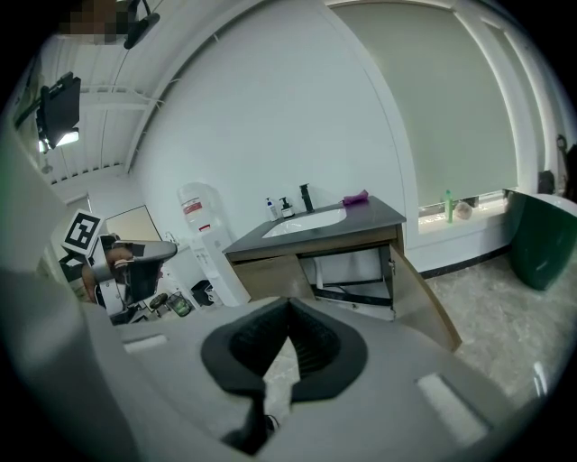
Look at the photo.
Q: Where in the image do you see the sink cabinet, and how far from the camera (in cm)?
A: [313, 246], 48 centimetres
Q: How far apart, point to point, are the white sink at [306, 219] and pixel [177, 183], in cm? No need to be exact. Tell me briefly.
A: distance from the white sink at [306, 219] to pixel [177, 183] is roughly 157 centimetres
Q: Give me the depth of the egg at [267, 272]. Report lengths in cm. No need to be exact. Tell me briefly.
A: I can't answer that: there isn't an egg in the photo.
